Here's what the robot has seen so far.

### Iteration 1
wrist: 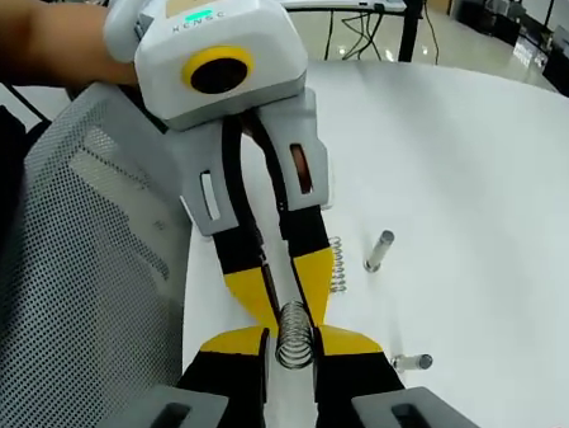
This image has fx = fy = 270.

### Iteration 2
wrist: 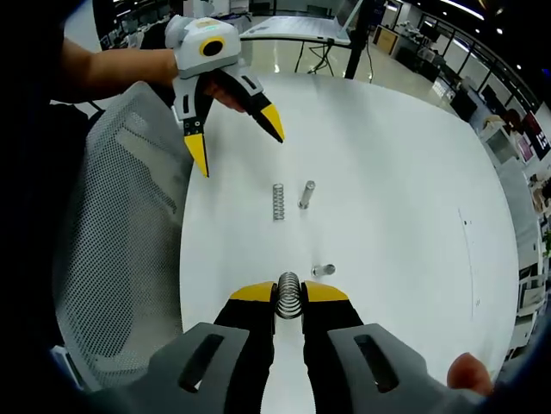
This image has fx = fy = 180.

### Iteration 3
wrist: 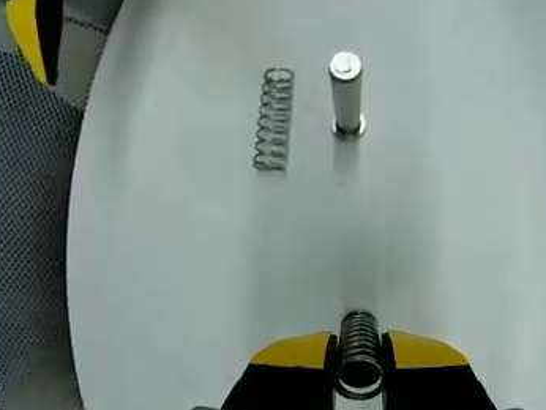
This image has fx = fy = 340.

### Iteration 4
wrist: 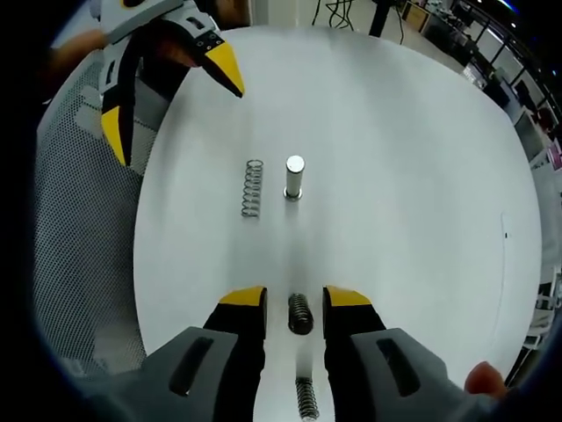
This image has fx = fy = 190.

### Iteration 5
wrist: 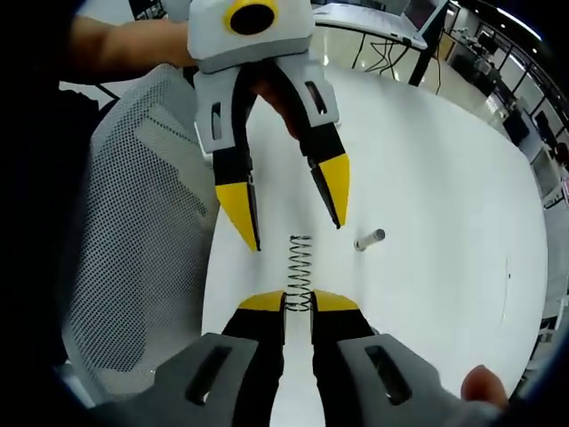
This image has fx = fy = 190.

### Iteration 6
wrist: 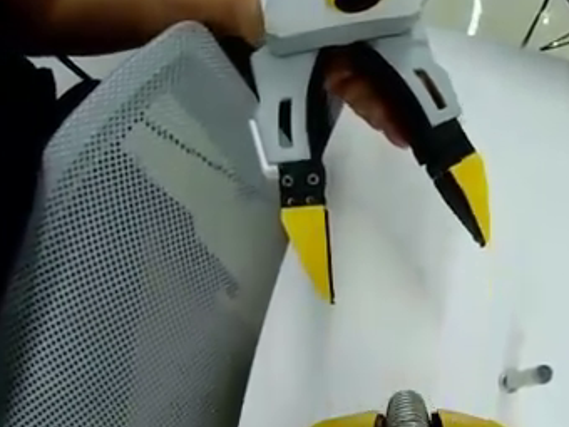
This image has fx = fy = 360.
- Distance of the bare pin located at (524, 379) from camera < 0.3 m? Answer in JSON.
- {"result": true}
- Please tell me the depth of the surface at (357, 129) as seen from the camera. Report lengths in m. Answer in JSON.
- {"result_m": 0.334}
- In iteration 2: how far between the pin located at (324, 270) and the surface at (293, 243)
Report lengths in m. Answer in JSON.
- {"result_m": 0.072}
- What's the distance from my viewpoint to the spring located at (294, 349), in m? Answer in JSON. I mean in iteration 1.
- {"result_m": 0.109}
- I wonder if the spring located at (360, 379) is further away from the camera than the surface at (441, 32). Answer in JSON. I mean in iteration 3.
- {"result": false}
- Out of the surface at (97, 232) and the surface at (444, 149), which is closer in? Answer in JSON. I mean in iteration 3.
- {"result": "surface at (444, 149)"}
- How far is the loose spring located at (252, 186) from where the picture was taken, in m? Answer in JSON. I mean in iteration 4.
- {"result_m": 0.170}
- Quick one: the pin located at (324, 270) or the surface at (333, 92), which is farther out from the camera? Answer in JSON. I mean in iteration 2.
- {"result": "surface at (333, 92)"}
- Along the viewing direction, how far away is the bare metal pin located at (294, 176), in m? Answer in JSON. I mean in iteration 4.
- {"result_m": 0.119}
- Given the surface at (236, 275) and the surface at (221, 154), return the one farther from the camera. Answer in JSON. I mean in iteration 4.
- {"result": "surface at (221, 154)"}
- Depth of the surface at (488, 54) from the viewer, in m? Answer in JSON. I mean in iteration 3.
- {"result_m": 0.144}
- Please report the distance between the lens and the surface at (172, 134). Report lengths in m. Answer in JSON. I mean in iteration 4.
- {"result_m": 0.190}
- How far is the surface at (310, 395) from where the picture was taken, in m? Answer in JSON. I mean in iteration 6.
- {"result_m": 0.221}
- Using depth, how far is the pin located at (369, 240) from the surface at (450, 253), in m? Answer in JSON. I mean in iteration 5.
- {"result_m": 0.169}
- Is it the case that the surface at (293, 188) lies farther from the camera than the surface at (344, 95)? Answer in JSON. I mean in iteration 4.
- {"result": false}
